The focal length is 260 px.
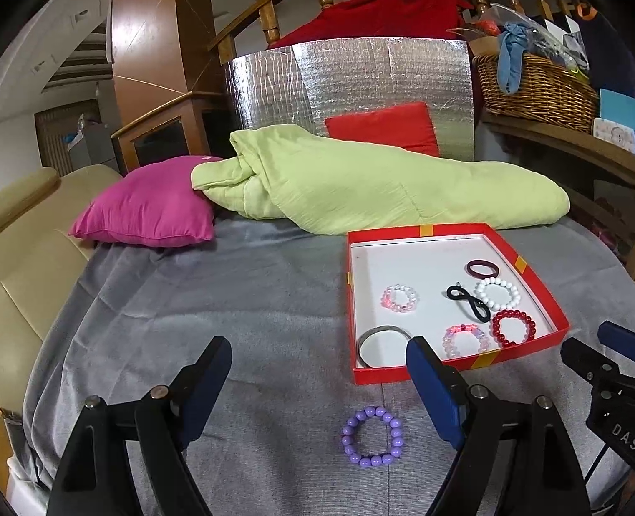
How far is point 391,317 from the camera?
0.296 m

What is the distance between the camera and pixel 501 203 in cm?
41.0

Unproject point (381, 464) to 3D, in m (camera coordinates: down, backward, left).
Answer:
(0.171, -0.157, -0.054)

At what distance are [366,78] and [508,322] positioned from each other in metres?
0.981

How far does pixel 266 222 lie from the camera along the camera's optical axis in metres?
0.553

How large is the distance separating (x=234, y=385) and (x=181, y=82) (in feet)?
3.262

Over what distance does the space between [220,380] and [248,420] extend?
0.160 metres

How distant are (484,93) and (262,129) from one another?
2.623 ft

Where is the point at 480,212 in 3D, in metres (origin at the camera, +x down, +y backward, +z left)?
(-0.093, -0.422, -0.317)

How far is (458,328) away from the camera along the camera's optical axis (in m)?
0.251

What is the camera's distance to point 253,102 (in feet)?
2.980

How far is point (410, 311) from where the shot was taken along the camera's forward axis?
0.297 metres

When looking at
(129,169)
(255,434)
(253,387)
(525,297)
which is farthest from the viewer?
(129,169)

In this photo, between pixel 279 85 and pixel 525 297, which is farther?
pixel 279 85

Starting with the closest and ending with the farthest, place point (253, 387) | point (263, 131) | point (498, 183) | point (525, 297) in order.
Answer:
point (253, 387) → point (525, 297) → point (498, 183) → point (263, 131)

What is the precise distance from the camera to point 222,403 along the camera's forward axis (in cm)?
22.6

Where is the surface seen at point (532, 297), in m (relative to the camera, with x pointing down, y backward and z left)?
(0.051, -0.260, -0.300)

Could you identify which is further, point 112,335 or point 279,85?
point 279,85

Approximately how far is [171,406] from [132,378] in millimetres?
316

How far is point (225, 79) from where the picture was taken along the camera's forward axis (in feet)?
2.804

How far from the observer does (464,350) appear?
23.0 centimetres

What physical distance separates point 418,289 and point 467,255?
0.127 meters

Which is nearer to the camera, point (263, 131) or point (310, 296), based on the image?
point (310, 296)
